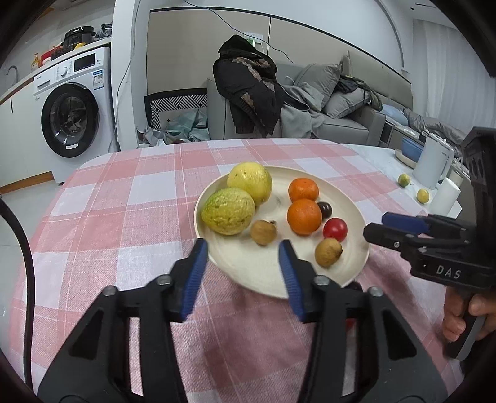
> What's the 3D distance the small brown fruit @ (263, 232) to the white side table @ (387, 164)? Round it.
~80 cm
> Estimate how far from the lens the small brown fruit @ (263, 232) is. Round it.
19 cm or so.
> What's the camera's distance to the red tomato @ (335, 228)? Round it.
Its depth is about 19 cm.
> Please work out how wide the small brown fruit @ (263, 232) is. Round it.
Somewhere near 3 cm.
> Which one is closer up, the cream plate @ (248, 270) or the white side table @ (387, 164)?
The cream plate is nearer.
